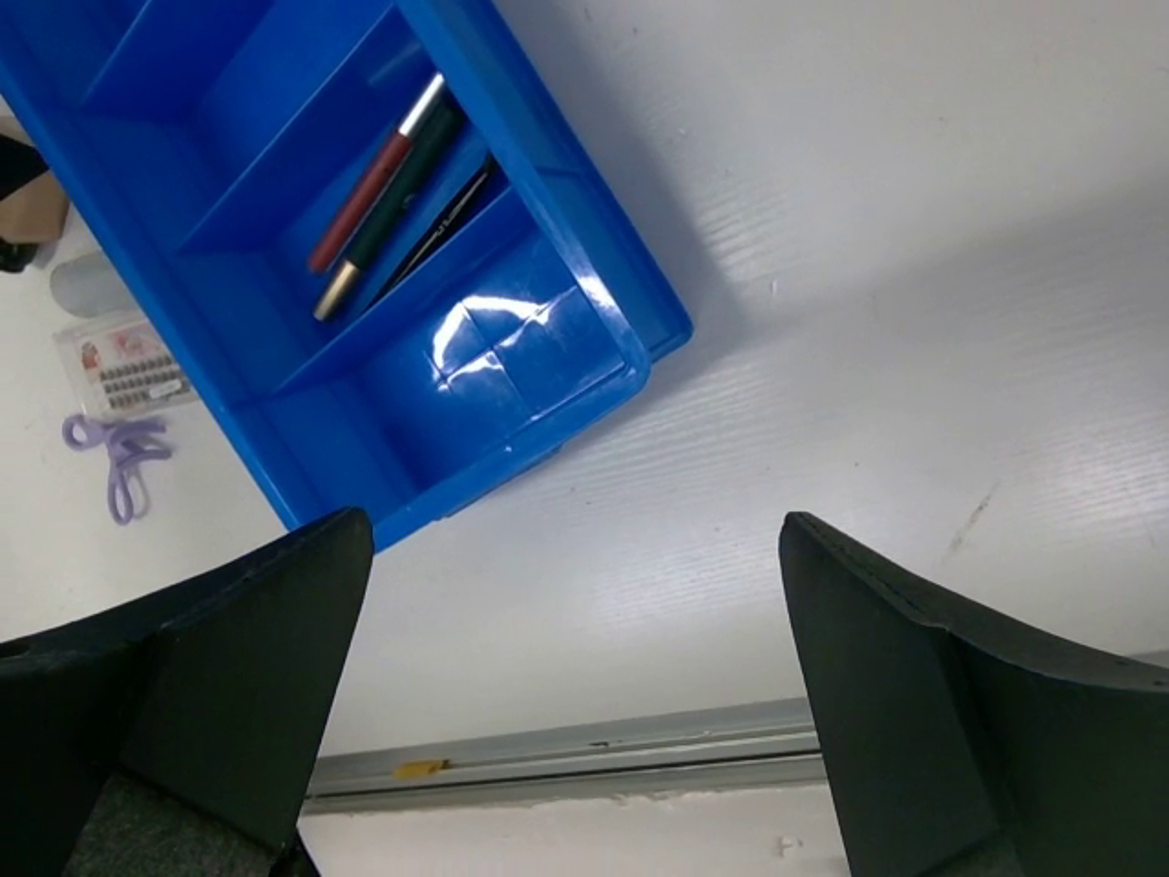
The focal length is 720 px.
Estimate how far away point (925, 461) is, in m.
0.304
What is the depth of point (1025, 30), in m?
0.252
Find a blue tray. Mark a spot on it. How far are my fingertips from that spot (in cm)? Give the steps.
Where the fingertips would meet: pixel (572, 525), depth ≈ 14.9 cm
Blue tray: pixel (209, 128), depth ≈ 38.2 cm
Ahead = object depth − fingertip depth = 38.2 − 14.9 = 23.3 cm
Right of the fingertips ≈ -20.5 cm
Down from the fingertips ≈ -18.3 cm
Total distance = √(ahead² + right² + down²) = √(23.3² + (-20.5)² + (-18.3)²) = 36.0 cm
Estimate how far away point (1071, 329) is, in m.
0.272
